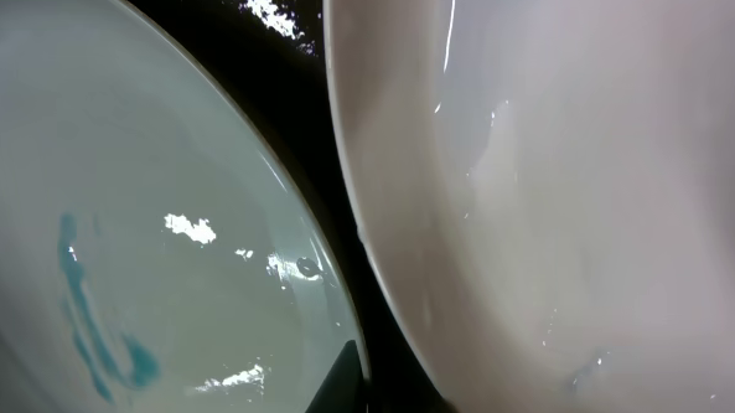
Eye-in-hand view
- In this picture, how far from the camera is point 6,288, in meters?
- Close to 0.15m.
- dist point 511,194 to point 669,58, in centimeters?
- Close to 3cm.
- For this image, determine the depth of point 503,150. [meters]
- Depth: 0.07m.
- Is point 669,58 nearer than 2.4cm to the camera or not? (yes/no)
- no
